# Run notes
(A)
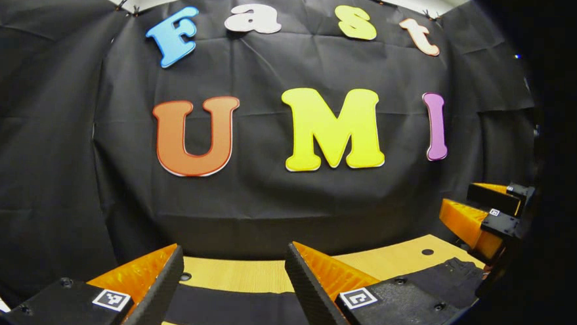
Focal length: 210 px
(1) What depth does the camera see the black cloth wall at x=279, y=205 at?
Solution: 64.0 centimetres
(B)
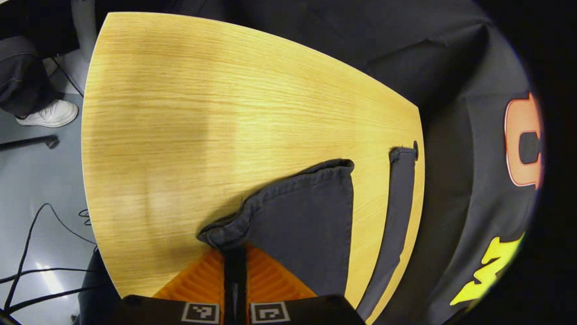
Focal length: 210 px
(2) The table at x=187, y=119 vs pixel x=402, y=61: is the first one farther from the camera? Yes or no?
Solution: no
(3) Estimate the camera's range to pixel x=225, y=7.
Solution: 50.5 centimetres
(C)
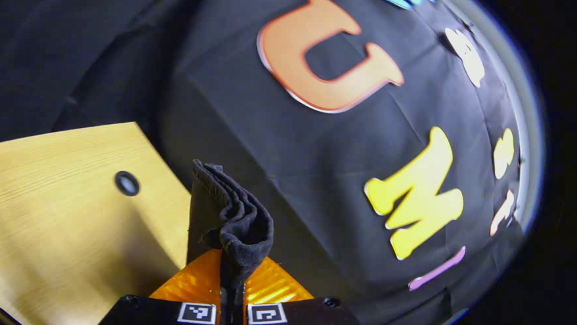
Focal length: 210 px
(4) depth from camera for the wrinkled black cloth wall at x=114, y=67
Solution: 35.5 centimetres
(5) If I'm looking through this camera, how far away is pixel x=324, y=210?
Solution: 49.6 centimetres
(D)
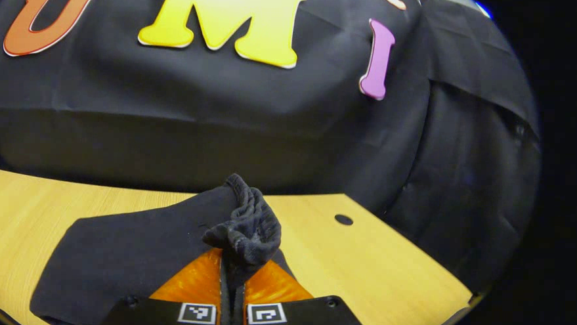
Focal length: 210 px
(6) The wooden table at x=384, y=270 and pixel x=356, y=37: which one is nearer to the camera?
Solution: the wooden table at x=384, y=270
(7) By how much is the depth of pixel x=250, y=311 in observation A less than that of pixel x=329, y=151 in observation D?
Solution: 29.2 centimetres
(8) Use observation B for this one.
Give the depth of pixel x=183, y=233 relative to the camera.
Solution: 11.2 centimetres
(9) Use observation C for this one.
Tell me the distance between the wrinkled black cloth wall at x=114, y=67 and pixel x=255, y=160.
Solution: 47.4 centimetres
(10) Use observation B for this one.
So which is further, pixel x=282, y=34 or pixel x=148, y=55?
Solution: pixel x=282, y=34
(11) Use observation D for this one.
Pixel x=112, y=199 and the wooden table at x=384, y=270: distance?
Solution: 58.4 centimetres
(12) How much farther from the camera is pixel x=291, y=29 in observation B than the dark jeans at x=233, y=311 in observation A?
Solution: 28.6 centimetres
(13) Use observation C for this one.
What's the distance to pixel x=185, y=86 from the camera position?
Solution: 41.0 centimetres
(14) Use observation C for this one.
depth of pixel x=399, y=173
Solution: 48.7 centimetres
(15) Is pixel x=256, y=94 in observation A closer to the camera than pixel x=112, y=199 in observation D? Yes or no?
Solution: no
